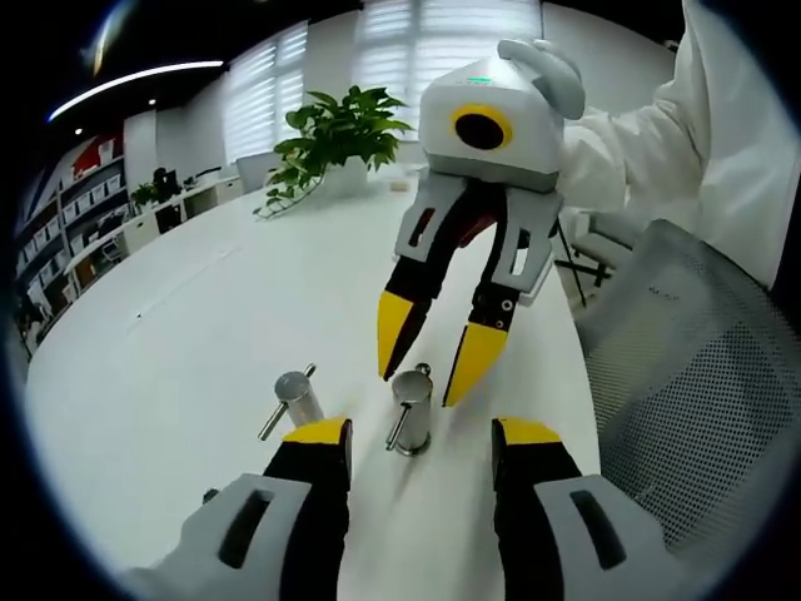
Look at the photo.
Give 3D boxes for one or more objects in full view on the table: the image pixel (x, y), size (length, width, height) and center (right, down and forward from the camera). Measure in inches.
1. metal cylinder with rod: [412, 390], [1.0, 0.8, 2.6], [0.1, 2.7, 5.5] in

